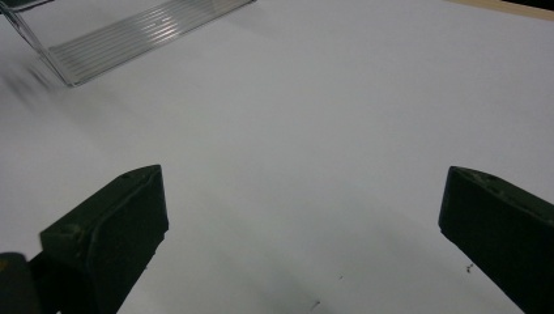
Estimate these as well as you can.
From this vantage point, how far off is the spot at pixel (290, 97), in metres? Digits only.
0.243
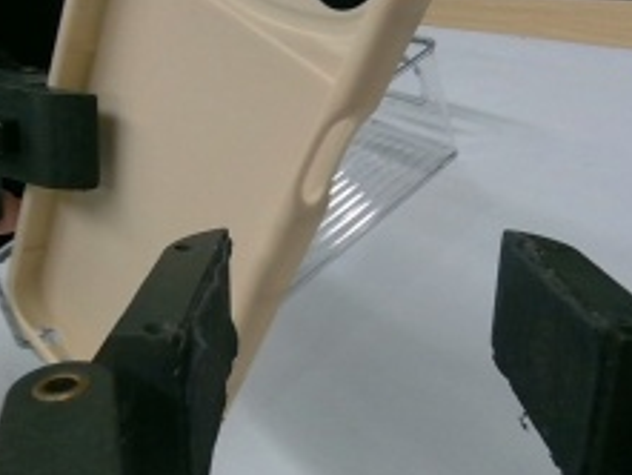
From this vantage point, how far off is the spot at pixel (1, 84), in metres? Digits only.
0.149
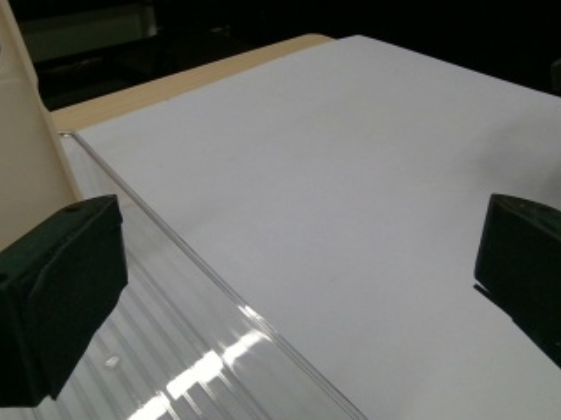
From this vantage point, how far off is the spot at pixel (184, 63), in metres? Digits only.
1.067
